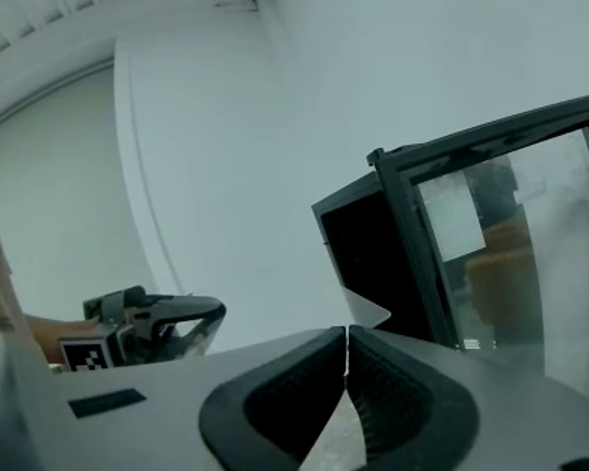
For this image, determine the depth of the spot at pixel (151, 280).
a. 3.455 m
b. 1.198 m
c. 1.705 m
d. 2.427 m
b
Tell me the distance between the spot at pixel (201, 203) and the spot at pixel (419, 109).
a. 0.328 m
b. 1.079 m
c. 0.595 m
b
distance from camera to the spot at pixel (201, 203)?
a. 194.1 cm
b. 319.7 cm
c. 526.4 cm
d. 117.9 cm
d
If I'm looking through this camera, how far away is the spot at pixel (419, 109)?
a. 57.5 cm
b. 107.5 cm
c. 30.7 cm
a
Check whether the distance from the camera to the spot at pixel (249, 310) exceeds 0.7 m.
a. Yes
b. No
a
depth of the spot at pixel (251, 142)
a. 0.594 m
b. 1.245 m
b
